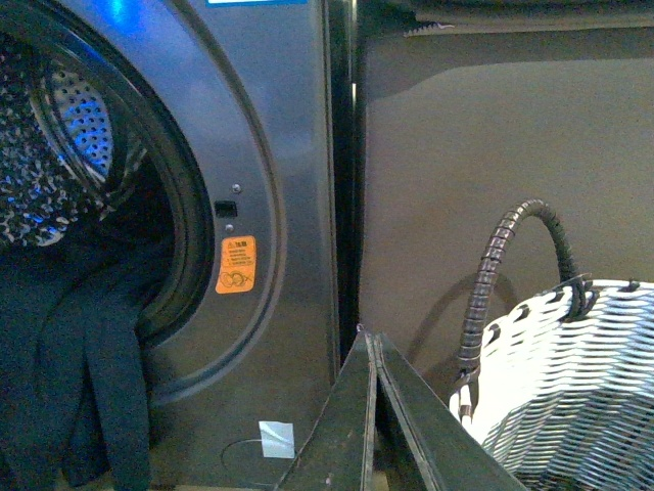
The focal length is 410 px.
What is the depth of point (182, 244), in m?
0.37
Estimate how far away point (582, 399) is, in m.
0.38
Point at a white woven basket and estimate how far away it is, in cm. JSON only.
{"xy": [572, 380], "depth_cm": 36.0}
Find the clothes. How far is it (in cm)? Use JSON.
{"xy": [93, 369], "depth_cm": 43.2}
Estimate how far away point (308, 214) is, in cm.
33.7
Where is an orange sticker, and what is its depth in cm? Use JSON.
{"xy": [236, 264], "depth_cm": 37.3}
